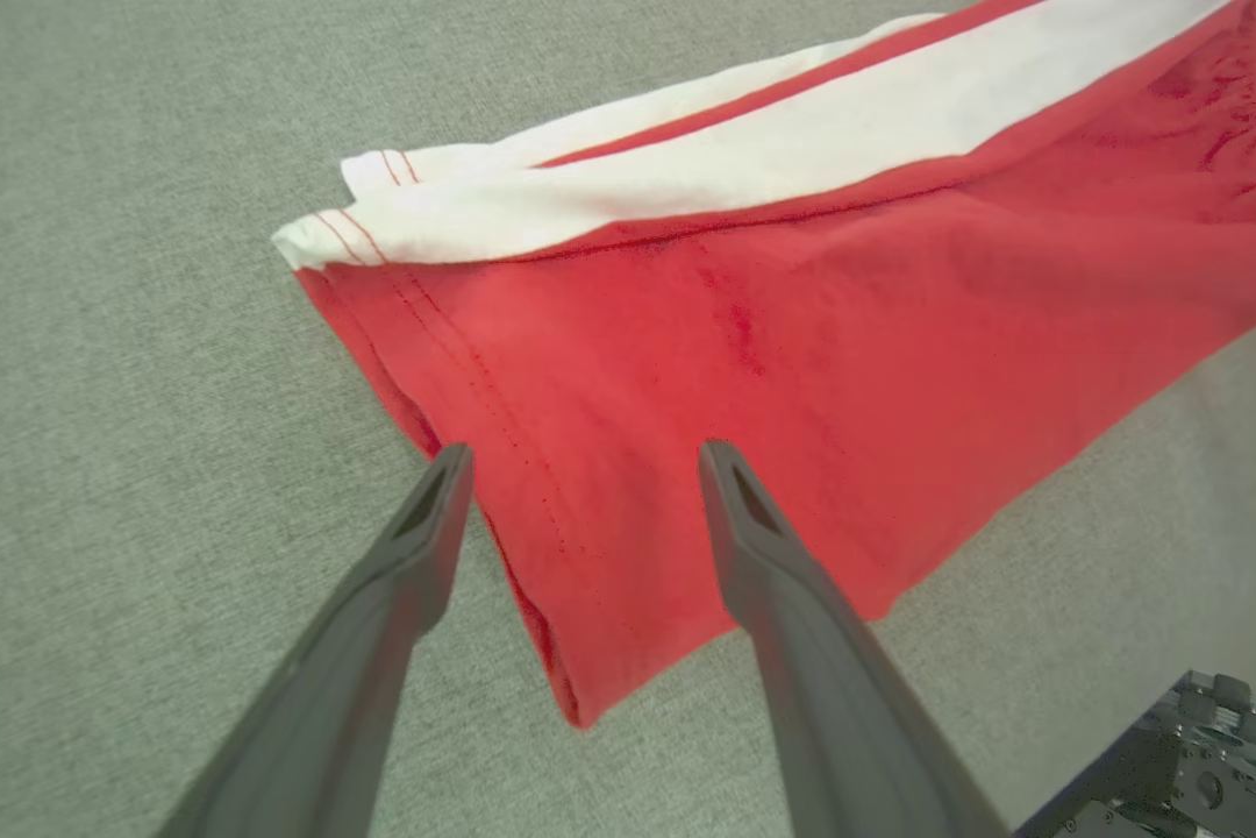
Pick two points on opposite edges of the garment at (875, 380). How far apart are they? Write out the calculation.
True size ≈ 15.9 cm
Endpoints: (760, 70), (942, 558)
Size in pixels = √((942 - 760)² + (558 - 70)²) = 521 px
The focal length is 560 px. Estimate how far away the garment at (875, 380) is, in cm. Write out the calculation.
Depth = focal length × true size / size in pixels = 560 × 15.9 / 521 = 17.1 cm
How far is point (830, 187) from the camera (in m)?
0.162
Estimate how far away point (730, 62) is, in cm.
20.5
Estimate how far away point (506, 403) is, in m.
0.138
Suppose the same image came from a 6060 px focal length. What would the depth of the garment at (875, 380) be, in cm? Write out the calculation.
Depth = focal length × true size / size in pixels = 6060 × 15.9 / 521 = 184.9 cm
